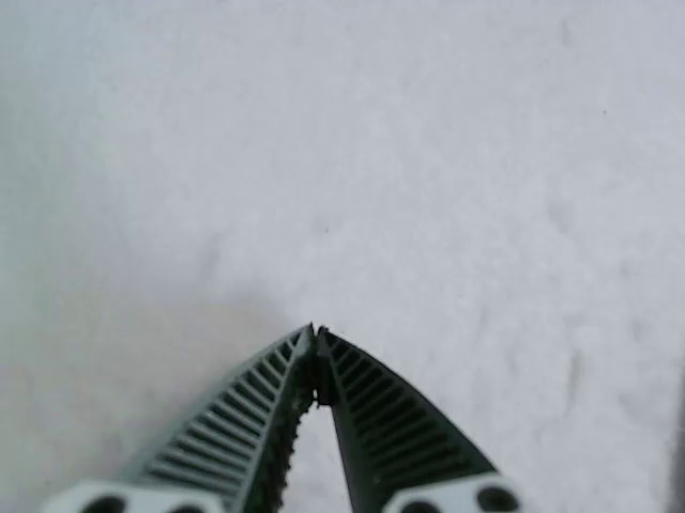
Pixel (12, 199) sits 14 cm from the camera.
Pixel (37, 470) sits 13 cm from the camera.
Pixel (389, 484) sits 8 cm from the camera.
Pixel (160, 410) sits 13 cm from the camera.
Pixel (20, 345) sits 13 cm from the camera.
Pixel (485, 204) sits 15 cm from the camera.
